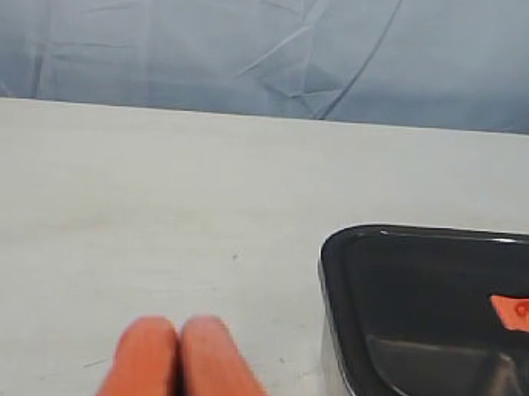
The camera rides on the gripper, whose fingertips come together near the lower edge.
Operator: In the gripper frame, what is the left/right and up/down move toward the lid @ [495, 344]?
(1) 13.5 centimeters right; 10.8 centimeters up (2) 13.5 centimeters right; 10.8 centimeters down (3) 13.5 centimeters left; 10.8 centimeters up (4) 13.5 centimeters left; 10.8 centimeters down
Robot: (2)
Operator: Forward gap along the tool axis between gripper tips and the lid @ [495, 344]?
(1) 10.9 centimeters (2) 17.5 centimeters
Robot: (2)
